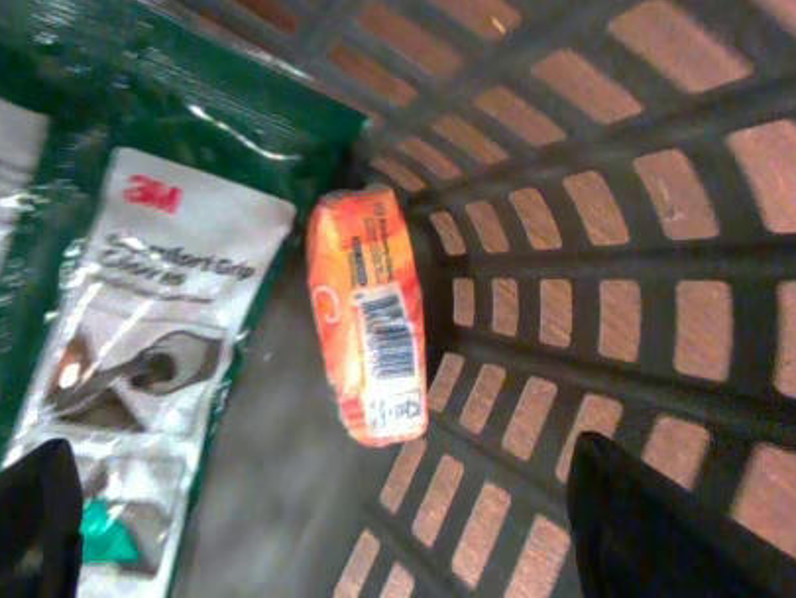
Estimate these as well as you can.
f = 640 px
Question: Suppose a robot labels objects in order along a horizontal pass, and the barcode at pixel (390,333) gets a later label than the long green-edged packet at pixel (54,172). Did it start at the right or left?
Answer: left

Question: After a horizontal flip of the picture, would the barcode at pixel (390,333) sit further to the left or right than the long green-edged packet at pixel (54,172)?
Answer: left

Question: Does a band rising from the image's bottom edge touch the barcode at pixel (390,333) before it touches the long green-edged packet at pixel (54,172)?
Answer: yes

